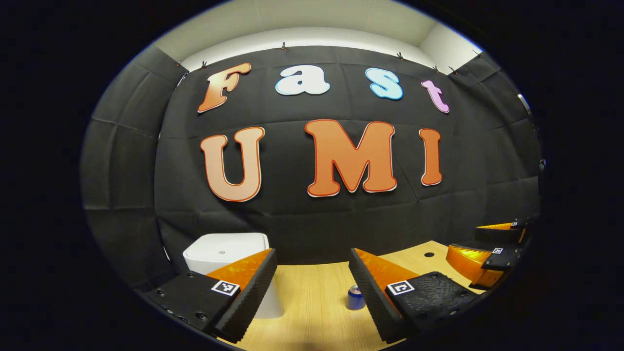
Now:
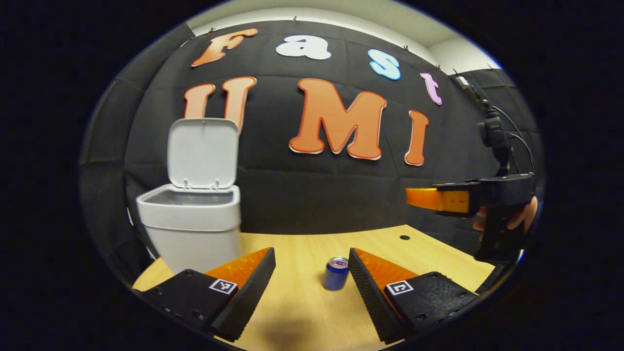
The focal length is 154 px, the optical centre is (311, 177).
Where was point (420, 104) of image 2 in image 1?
[428, 119]
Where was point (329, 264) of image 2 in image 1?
[350, 291]
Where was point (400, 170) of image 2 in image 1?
[419, 193]
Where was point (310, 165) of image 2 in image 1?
[330, 206]
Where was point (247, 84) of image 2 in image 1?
[257, 135]
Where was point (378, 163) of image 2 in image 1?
[395, 191]
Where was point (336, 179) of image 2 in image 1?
[356, 214]
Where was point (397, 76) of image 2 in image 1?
[399, 94]
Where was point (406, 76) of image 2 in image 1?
[408, 91]
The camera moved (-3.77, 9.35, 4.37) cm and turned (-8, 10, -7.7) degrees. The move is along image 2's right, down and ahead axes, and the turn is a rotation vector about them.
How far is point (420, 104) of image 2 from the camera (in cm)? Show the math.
Same point in image 1: (428, 119)
Lens distortion: too large to triangulate
Depth by eye ≈ 57.6 cm
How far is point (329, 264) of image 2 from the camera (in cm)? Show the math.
Same point in image 1: (350, 291)
Lens distortion: too large to triangulate
Depth by eye ≈ 32.5 cm
